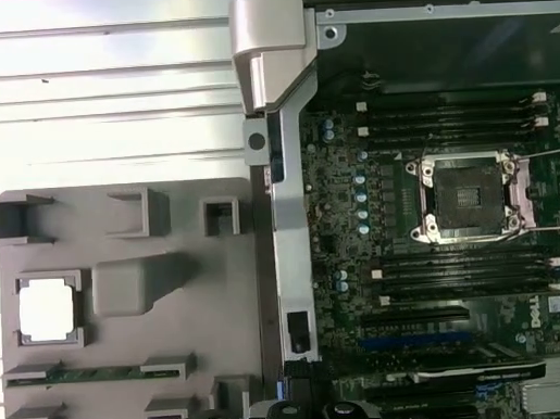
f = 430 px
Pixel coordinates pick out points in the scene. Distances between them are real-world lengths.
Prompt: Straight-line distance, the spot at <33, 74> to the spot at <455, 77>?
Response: 14.1 inches.

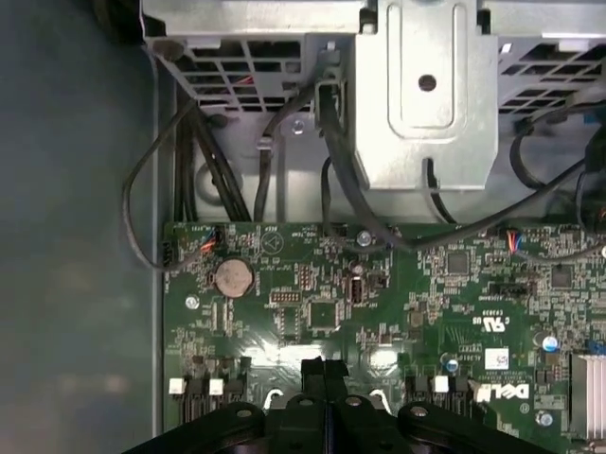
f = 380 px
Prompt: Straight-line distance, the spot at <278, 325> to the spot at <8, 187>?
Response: 5.5 inches.

